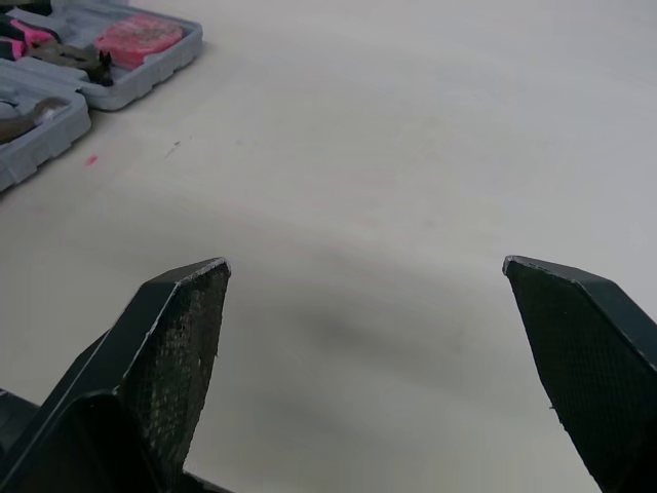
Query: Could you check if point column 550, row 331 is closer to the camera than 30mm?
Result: No.
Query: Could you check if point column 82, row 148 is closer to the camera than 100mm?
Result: No.
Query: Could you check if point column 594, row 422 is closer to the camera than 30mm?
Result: No.
